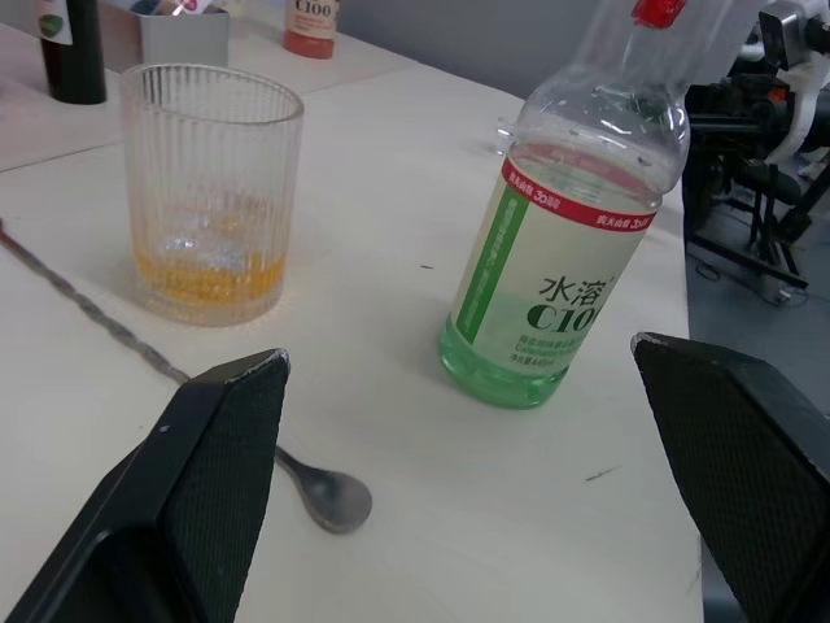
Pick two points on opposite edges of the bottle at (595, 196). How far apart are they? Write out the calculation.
Physical size ≈ 6.1 cm
Opposite edges: (503, 163), (654, 217)
Size in pixels = sqrt((654 - 503)^2 + (217 - 163)^2) = 160 px
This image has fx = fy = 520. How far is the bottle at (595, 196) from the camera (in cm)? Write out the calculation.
Distance from the camera = focal length * physical size / size in pixels = 520 * 6.1 / 160 = 19.8 cm
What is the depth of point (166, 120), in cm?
17.9
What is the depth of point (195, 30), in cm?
45.2
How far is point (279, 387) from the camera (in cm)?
9.6
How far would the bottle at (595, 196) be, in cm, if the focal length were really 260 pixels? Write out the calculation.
Distance from the camera = focal length * physical size / size in pixels = 260 * 6.1 / 160 = 9.9 cm
